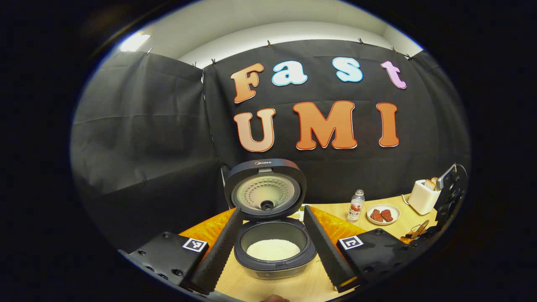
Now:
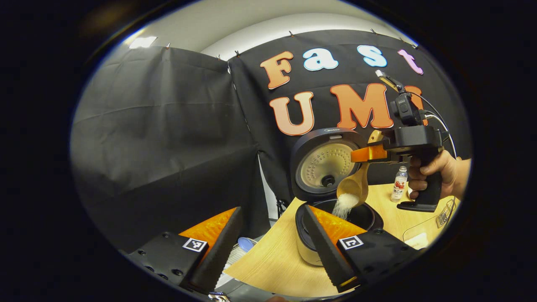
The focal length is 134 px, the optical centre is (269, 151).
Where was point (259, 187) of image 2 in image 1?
[221, 199]
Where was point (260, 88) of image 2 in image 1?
[227, 101]
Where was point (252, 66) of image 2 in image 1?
[224, 76]
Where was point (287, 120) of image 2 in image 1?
[249, 136]
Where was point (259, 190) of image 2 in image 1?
[221, 202]
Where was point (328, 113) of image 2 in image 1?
[289, 132]
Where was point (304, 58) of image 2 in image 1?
[274, 72]
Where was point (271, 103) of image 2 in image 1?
[235, 117]
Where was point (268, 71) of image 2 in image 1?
[237, 83]
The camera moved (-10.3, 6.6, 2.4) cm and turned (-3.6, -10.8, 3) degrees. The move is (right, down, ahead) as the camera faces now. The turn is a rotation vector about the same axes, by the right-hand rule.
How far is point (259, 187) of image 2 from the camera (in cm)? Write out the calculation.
In image 1: (221, 199)
Lens distortion: too large to triangulate
Depth ≈ 105.3 cm
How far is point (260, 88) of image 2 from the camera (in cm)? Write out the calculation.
In image 1: (227, 101)
Lens distortion: too large to triangulate
Depth ≈ 94.1 cm
